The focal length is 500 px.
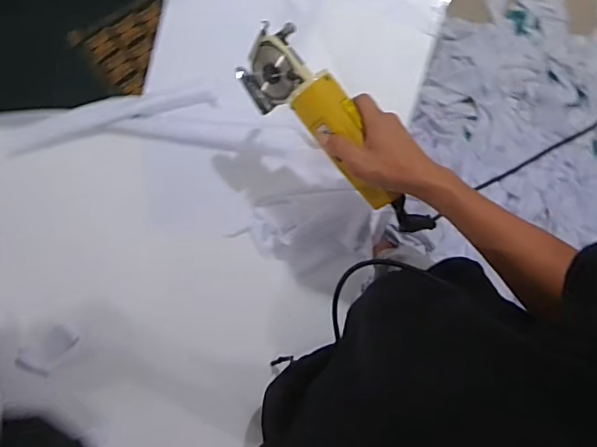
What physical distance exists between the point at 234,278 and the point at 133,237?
0.536 ft

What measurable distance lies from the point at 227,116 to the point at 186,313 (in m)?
0.299

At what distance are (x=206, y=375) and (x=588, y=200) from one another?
1.265 metres

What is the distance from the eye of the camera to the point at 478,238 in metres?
0.511

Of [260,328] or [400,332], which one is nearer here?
[400,332]

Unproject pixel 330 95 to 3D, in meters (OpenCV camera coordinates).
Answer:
(0.037, -0.145, 0.560)

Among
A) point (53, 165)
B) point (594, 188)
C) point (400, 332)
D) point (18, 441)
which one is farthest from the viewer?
point (594, 188)

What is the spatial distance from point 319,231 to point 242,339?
0.628ft

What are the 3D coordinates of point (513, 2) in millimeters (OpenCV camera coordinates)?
(681, -701, 1572)

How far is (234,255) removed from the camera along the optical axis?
72.2cm

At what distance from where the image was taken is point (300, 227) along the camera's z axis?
2.239 ft

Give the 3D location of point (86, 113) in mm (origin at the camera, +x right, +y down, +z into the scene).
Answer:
(-313, -163, 734)

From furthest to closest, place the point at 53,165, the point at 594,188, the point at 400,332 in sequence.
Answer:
the point at 594,188
the point at 53,165
the point at 400,332

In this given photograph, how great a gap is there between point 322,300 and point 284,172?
0.193m

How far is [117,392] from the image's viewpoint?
2.338 ft

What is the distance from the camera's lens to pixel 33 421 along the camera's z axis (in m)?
0.678

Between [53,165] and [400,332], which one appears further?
[53,165]

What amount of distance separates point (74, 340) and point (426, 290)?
0.508m

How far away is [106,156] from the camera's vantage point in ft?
2.397

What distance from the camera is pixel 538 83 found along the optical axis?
1.515 m

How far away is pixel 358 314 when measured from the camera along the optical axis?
1.733ft

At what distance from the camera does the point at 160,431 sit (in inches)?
28.25

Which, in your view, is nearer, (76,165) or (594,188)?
(76,165)
